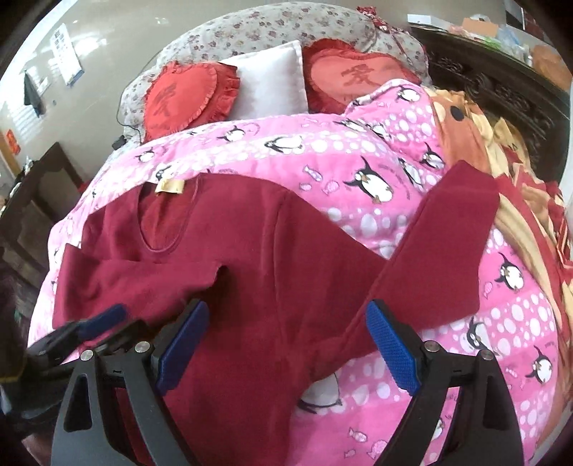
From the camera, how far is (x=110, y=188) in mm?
295

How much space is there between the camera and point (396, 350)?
74 millimetres

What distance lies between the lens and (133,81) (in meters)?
0.586

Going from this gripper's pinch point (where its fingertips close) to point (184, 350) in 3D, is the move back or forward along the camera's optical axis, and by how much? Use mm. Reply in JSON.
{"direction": "back", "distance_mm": 47}

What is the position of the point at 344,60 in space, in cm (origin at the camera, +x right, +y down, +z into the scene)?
(19.2, -60.5, 53.7)

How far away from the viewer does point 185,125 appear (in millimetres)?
523

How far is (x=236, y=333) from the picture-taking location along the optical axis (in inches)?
6.44

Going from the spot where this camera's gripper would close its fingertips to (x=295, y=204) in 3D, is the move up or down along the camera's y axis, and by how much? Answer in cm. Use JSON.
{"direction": "up", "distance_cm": 6.9}

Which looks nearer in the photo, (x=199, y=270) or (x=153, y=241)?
(x=199, y=270)

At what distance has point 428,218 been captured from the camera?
0.191 m

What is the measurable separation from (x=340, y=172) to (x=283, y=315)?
6.30 inches

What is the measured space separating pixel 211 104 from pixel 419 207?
0.576 meters

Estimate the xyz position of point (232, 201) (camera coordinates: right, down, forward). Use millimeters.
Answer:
(-53, -38, 208)

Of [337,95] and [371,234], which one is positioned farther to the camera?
[337,95]

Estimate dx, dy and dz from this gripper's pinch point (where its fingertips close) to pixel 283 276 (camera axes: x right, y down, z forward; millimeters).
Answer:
(-4, -8, 47)

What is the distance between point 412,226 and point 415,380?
0.533 ft

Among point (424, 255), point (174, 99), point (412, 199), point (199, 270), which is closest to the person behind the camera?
point (424, 255)

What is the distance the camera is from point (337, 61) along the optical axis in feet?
1.779

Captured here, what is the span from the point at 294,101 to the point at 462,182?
53.9 centimetres

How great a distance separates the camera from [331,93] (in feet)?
1.892

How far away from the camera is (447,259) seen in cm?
17.2

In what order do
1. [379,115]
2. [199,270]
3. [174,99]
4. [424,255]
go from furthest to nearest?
[174,99], [379,115], [199,270], [424,255]

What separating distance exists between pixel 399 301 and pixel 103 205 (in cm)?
43.7

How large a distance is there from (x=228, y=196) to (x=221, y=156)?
0.308ft

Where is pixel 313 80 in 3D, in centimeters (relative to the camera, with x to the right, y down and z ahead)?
(8.7, -52.8, 58.0)

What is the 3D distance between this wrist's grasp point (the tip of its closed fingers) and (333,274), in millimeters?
60

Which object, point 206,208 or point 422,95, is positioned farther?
point 422,95
